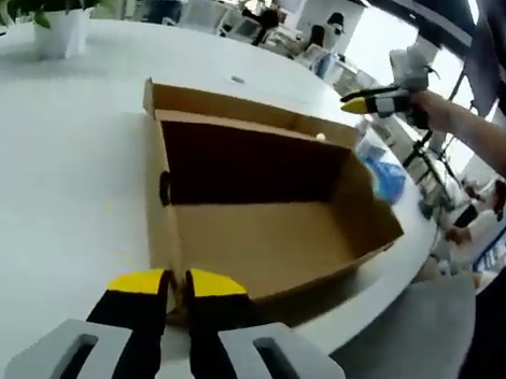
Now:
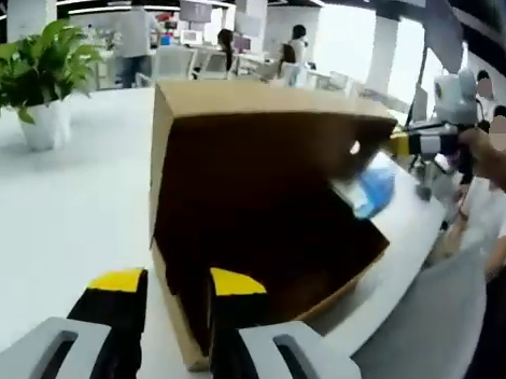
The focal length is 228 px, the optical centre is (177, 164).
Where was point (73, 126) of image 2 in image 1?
[90, 44]
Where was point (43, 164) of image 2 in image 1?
[49, 71]
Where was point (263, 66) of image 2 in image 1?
[292, 42]
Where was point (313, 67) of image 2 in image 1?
[342, 59]
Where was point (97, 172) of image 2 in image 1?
[104, 85]
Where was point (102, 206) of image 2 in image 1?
[102, 116]
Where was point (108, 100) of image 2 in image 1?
[131, 28]
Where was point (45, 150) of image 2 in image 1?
[55, 60]
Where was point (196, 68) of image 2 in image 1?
[226, 26]
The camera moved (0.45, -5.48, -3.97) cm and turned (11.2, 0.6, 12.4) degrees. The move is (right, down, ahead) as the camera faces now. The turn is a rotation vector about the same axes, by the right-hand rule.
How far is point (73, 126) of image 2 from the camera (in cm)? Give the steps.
In image 1: (90, 44)
Lens distortion: too large to triangulate
Depth by eye ≈ 67.0 cm
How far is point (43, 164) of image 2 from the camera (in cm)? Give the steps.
In image 1: (49, 71)
Lens distortion: too large to triangulate
Depth by eye ≈ 48.0 cm
